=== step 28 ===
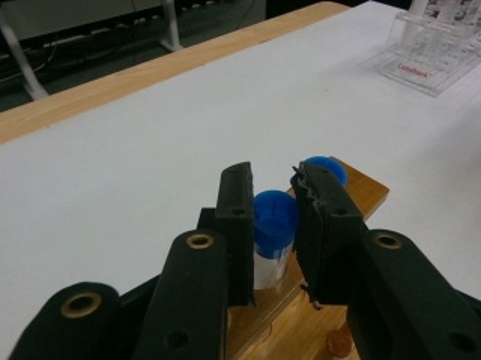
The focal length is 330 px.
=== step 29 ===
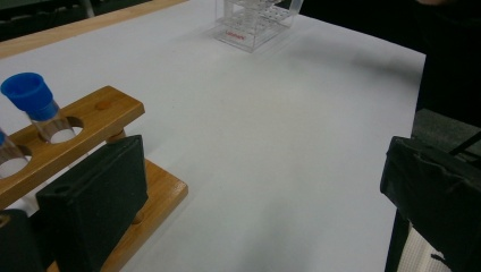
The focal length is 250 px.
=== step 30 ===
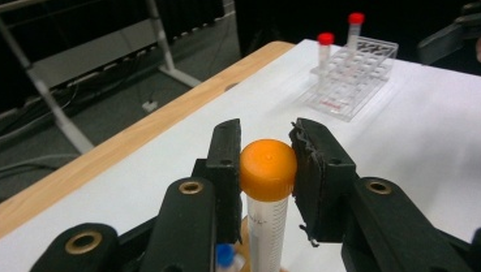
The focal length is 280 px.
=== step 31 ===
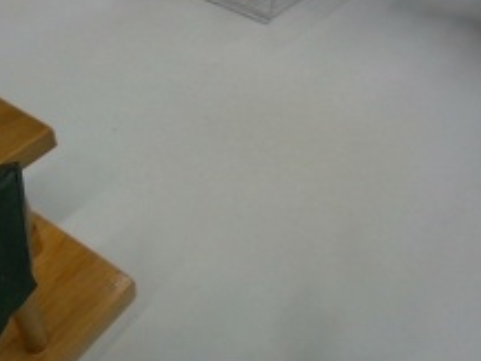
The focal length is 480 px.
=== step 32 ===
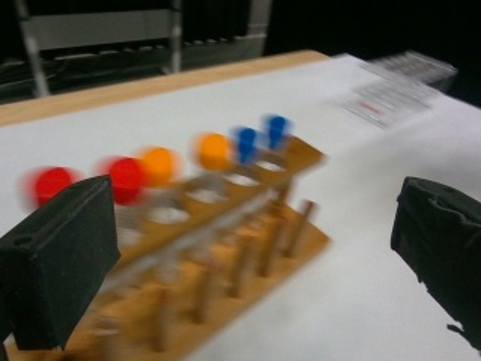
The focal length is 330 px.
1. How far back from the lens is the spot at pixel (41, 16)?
~1.411 meters
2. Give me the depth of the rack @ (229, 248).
~0.258 meters
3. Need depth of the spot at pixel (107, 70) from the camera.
~1.922 meters
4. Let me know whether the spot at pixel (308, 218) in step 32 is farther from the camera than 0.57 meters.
no
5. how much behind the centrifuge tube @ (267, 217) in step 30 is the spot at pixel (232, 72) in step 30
~0.568 meters
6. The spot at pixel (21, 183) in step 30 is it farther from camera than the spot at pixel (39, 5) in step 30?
no
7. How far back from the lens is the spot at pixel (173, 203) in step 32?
~0.185 meters
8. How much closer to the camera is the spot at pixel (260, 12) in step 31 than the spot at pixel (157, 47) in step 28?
1.428 meters
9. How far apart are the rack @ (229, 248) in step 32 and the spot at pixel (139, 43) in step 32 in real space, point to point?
~2.227 meters
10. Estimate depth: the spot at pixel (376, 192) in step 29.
~0.237 meters
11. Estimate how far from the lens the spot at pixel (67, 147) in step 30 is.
~1.485 meters
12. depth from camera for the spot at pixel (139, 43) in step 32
~2.143 meters
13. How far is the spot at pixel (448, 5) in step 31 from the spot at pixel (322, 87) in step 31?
~0.213 meters
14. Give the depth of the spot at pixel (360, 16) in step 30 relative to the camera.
~0.463 meters
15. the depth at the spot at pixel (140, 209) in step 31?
~0.258 meters
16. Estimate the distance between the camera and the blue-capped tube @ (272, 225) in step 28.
~0.089 meters
